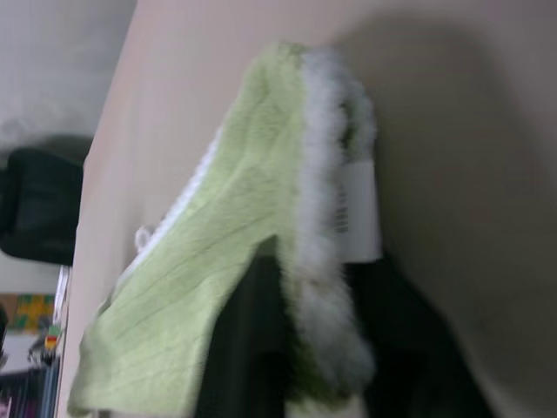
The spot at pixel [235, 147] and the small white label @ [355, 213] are 71 millimeters apart.
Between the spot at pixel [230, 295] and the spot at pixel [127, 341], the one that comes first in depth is the spot at pixel [230, 295].
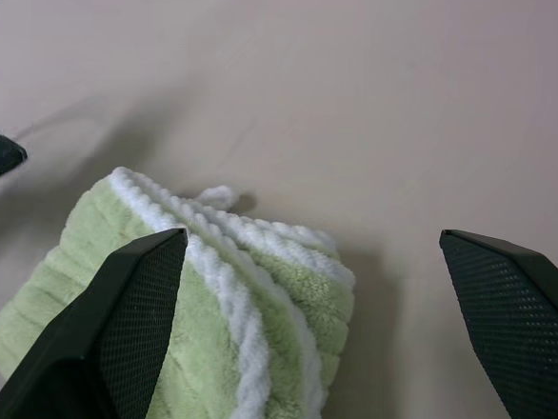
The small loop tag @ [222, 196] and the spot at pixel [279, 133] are 56 millimeters apart.
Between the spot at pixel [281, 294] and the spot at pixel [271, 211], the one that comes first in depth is the spot at pixel [281, 294].
